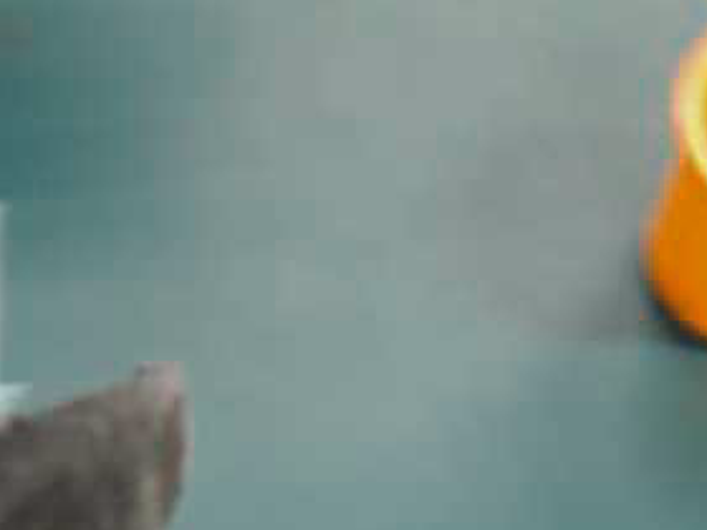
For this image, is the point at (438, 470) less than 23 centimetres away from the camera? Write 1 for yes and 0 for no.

0

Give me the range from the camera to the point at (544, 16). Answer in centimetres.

The point at (544, 16) sits about 42.7 centimetres away.

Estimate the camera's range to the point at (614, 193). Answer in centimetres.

Close to 39.9 centimetres.

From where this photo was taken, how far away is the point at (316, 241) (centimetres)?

Looks like 38.8 centimetres.

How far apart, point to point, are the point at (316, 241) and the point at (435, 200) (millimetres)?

That's roughly 32 millimetres.

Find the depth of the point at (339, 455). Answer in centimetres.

35.9 centimetres or so.

